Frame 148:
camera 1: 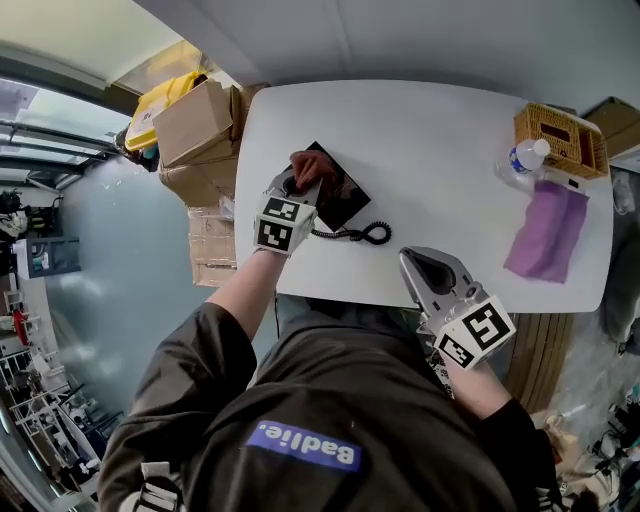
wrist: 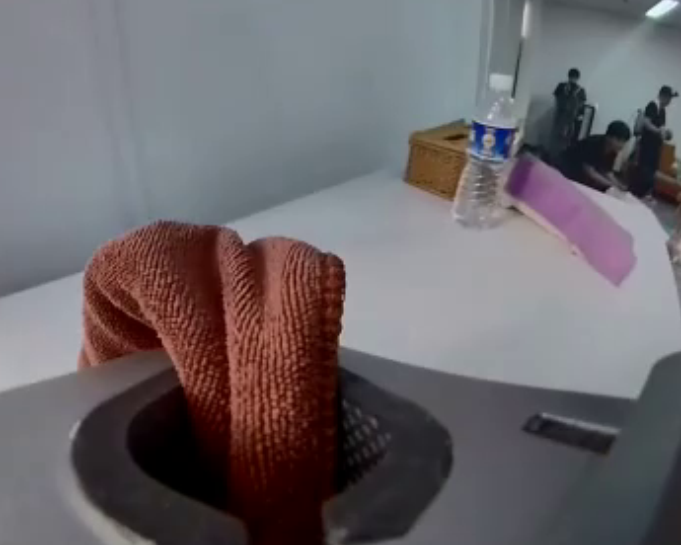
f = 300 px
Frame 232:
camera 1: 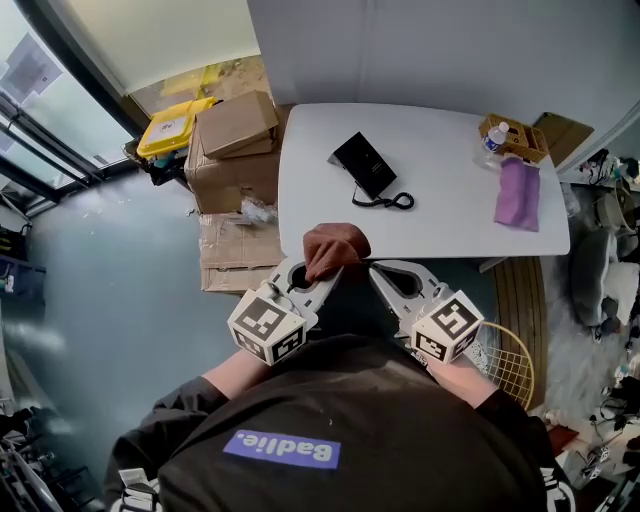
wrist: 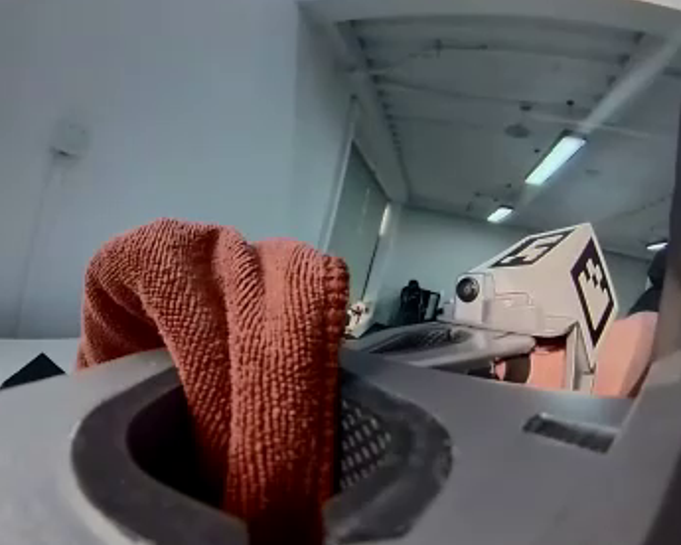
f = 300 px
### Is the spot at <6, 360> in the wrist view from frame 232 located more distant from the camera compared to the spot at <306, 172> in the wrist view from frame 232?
no

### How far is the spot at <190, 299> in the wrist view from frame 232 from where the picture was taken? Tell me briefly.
Depth: 71 millimeters.

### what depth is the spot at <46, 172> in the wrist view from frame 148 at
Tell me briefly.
247 millimeters.

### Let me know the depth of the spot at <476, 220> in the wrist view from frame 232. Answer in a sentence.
Its depth is about 4619 millimeters.

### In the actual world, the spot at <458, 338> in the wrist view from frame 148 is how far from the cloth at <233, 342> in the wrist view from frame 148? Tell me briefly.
About 282 millimeters apart.

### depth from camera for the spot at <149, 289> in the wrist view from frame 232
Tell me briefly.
68 millimeters or so.

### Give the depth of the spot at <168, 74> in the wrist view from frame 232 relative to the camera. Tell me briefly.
Maybe 645 millimeters.

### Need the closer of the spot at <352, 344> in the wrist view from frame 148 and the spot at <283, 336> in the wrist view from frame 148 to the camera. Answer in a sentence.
The spot at <283, 336> in the wrist view from frame 148 is the nearer one.

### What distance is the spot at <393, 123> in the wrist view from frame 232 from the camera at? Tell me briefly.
Somewhere near 2726 millimeters.

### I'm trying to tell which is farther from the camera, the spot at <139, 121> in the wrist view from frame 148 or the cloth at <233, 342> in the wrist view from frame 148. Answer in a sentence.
The spot at <139, 121> in the wrist view from frame 148 is more distant.

